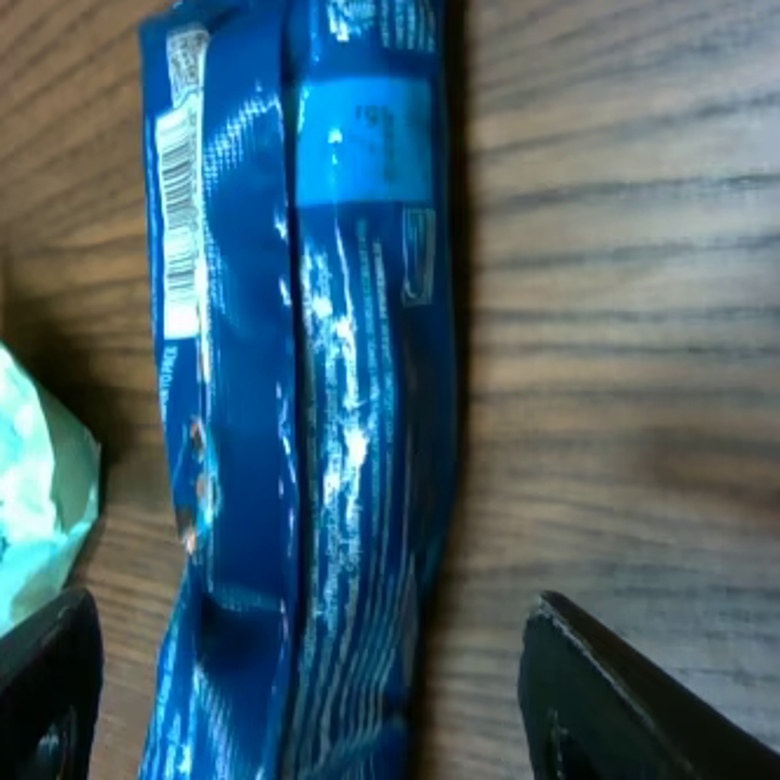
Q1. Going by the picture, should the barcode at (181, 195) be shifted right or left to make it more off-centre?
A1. left

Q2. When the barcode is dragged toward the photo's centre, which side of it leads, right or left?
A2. right

